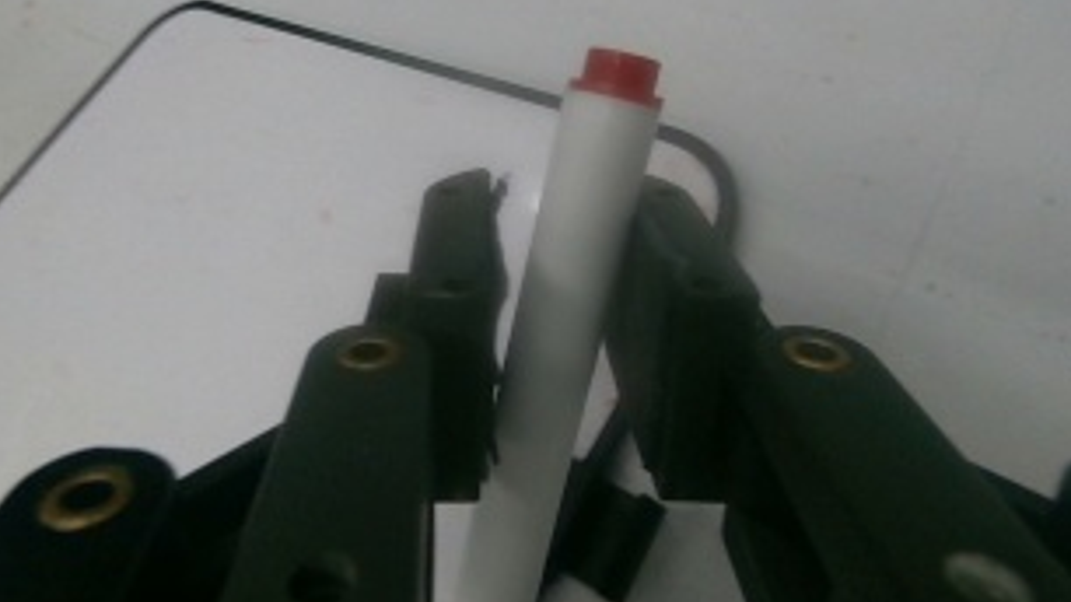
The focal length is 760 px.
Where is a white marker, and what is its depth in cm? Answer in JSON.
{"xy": [610, 103], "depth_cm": 8.8}
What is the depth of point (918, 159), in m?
0.140
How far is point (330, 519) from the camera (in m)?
0.053
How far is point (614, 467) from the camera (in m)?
0.129
